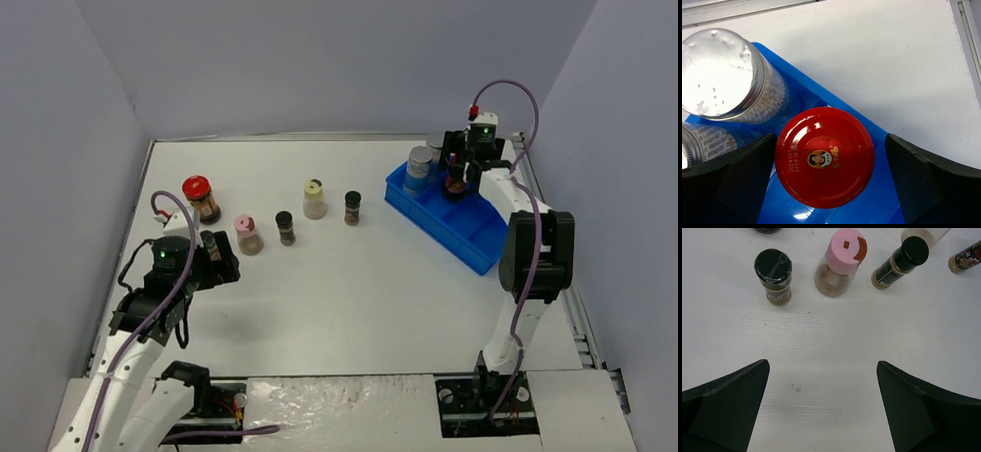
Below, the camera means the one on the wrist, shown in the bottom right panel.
For my lab report, what is the width of the dark-capped jar @ x=774, y=277?
=> 0.037m
If I drew a straight line from the pink-lidded jar @ x=841, y=260 to the dark-capped jar @ x=774, y=277, how long would it be?
=> 0.080m
From the camera, how far is the pink-lidded jar @ x=841, y=260?
=> 0.215m
What depth does the camera see the dark-capped jar @ x=774, y=277 at?
=> 0.200m
